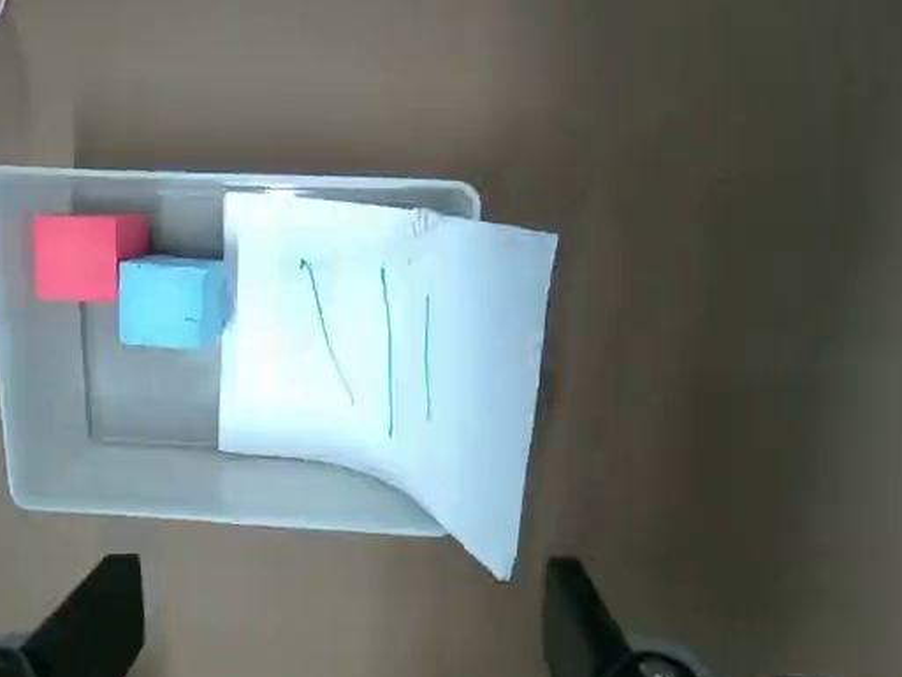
[INFO] finger alignment to the light-blue block near (173, 303) (centimeters; use signs: + is right and up): [-14.8, +3.8]
[INFO] fingertips to the red block near (90, 257) (centimeters; count right and up and forward as positive): [-20.4, +7.1, +33.3]
[INFO] TCP advance needed to reach the white plastic bin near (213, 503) (centimeters): 32.8
